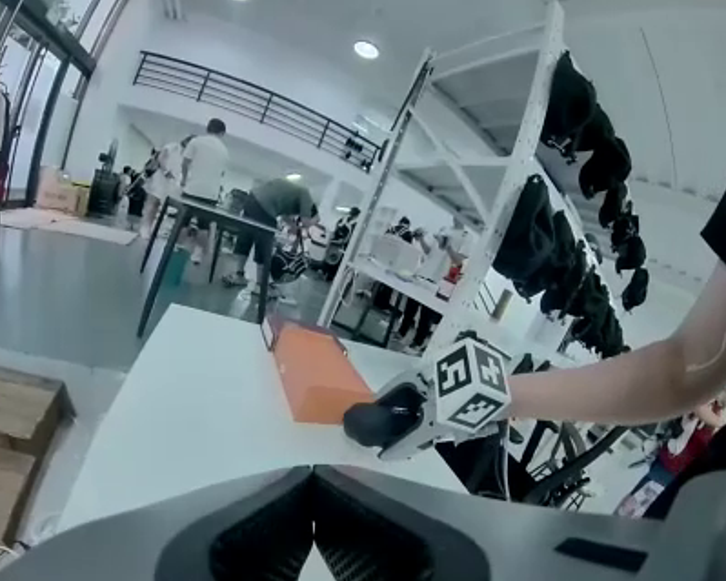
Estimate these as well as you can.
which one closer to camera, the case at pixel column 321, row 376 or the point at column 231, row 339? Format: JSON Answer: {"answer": "case at pixel column 321, row 376"}
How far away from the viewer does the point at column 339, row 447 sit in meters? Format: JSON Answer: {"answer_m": 0.421}
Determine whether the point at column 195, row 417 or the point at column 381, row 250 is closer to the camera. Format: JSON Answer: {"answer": "point at column 195, row 417"}
